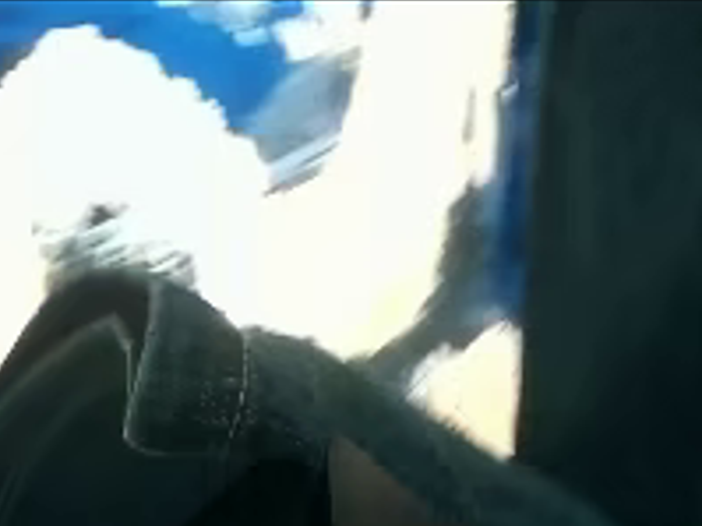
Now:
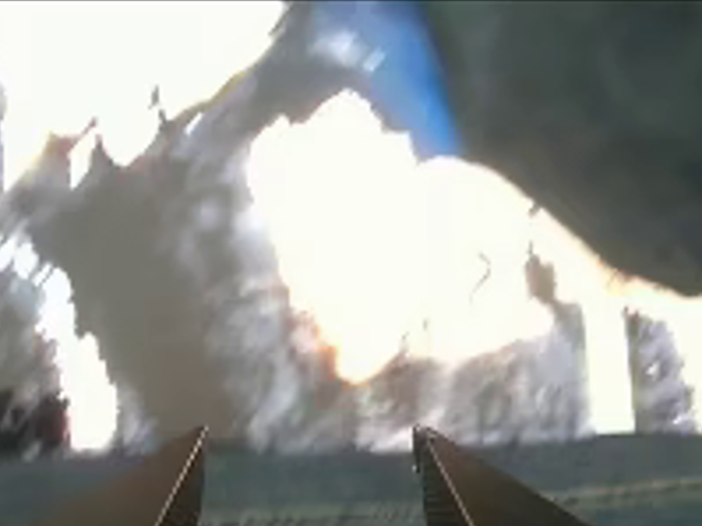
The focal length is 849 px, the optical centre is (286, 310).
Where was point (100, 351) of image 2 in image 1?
out of view
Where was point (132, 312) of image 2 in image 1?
out of view
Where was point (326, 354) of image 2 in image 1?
out of view
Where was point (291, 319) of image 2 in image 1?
out of view
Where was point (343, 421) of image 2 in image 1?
out of view
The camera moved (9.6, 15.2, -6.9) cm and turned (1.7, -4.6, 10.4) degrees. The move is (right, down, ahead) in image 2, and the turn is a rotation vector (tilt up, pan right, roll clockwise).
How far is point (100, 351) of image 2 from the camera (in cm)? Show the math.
Same point in image 1: out of view, so can't triangulate
Depth ≈ 35.7 cm
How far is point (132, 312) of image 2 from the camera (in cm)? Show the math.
Same point in image 1: out of view, so can't triangulate
Depth ≈ 36.4 cm
